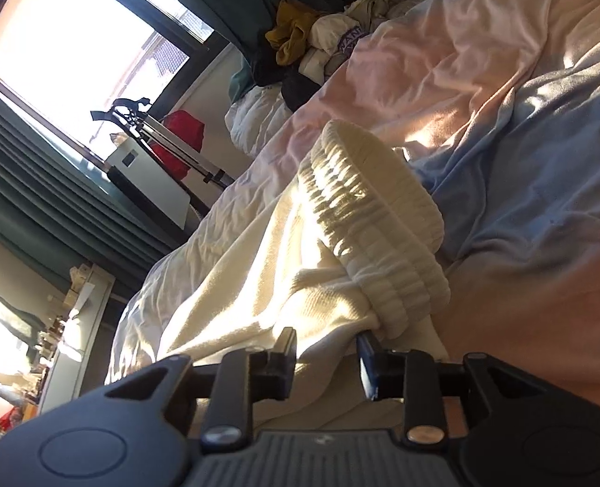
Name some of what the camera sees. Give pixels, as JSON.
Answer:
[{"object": "cream cloth", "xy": [235, 281]}, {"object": "ribbed cuff", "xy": [381, 215]}]

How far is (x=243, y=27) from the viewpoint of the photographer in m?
1.218

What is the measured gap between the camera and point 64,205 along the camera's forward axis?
5.240 feet

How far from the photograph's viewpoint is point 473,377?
0.239ft

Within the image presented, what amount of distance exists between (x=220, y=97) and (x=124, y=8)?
0.770m

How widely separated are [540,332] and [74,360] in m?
1.686

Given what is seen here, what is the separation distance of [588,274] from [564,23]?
321 mm

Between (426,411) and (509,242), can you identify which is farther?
(509,242)

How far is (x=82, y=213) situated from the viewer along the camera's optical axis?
161.8cm

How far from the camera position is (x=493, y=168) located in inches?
10.46

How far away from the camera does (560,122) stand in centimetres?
22.6

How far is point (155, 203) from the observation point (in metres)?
1.023

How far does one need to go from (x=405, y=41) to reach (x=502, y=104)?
0.231 meters

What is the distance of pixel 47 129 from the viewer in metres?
1.468

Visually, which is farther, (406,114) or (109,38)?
(109,38)

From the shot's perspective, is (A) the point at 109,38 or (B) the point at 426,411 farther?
(A) the point at 109,38

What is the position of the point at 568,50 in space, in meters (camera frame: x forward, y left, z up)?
(0.240, -0.277, 0.210)

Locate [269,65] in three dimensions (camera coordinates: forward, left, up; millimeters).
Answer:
(1144, 121, 646)
